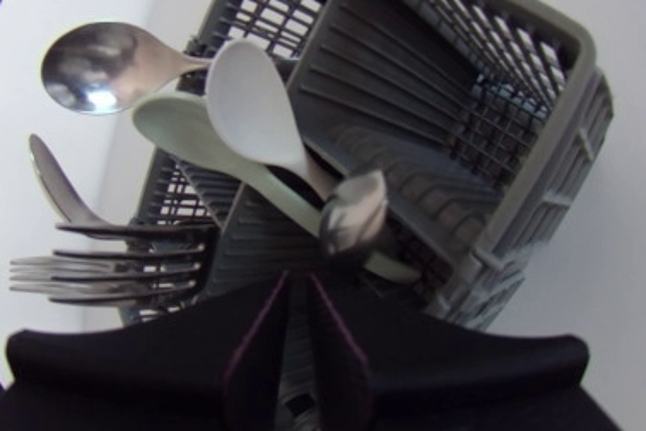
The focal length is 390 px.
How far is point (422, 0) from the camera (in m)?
0.116
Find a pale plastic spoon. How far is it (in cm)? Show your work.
Location: (250, 108)
Edges: (229, 145), (291, 112)
Apparent size = sqrt((291 - 229)^2 + (145 - 112)^2) = 70 px
Real size ≈ 2.1 cm
Depth = focal length * real size / apparent size = 390 * 2.1 / 70 = 11.7 cm
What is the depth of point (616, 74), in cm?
13.1
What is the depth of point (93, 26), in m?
0.146
